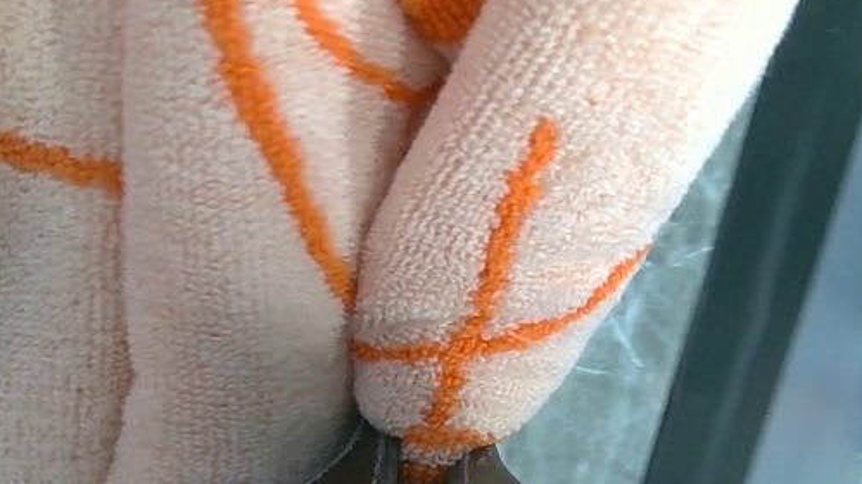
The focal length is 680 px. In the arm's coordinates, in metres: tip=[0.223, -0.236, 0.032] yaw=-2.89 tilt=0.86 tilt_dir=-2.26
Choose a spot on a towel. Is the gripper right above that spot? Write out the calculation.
Towel: pixel (261, 177)
Going straight down, the gripper lands at: (366, 376)
Offset right in the picture ≈ -0.038 m
Offset up in the picture ≈ 0.058 m
Picture right, in the arm's axes = (cos(yaw), sin(yaw)) = (cos(-2.89), sin(-2.89)) = (-0.969, -0.249)
Picture up, in the arm's axes = (-sin(yaw), cos(yaw)) = (0.249, -0.969)
Move = offset right × picture right + offset up × picture up = -0.038 × (-0.969, -0.249) + 0.058 × (0.249, -0.969) = (0.051, -0.047) m
Goal = tip + move = (0.223, -0.236) + (0.051, -0.047) = (0.274, -0.283) m
Distance to move = √(0.051² + (-0.047)²) = 0.069 m
Lined up (within 0.02 m)? 0.069 ≥ 0.02, so no
